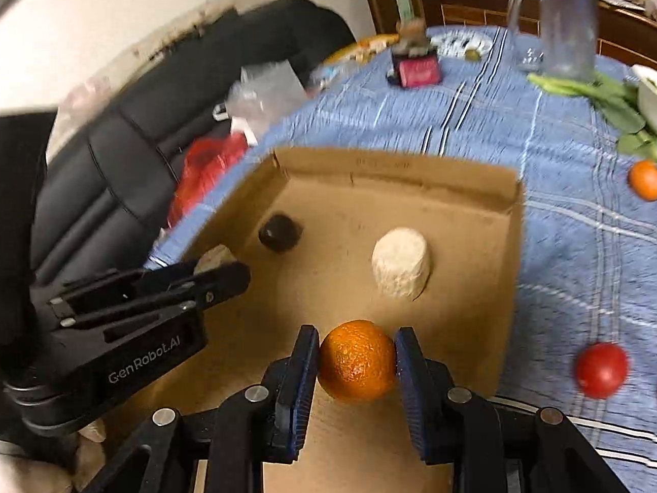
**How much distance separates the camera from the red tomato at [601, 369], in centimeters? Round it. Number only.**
11

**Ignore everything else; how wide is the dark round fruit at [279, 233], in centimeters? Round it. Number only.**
3

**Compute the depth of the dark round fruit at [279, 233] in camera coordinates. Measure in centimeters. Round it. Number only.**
22

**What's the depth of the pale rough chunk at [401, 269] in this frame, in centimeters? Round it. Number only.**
16

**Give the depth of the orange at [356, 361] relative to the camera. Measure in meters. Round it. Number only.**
0.11

